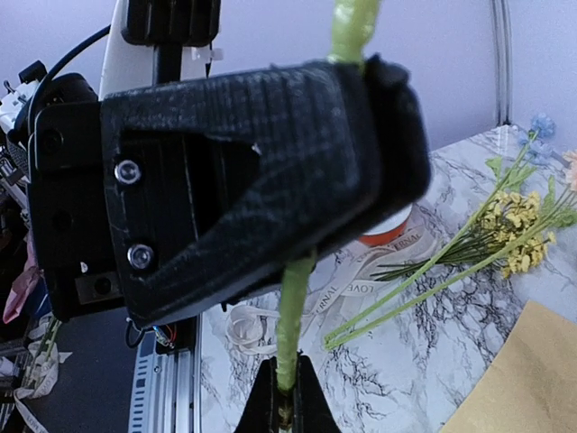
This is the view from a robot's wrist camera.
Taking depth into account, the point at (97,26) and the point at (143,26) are 46.9 cm apart.
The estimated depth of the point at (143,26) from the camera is 9.2 cm.
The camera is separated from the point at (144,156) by 6.9 cm.
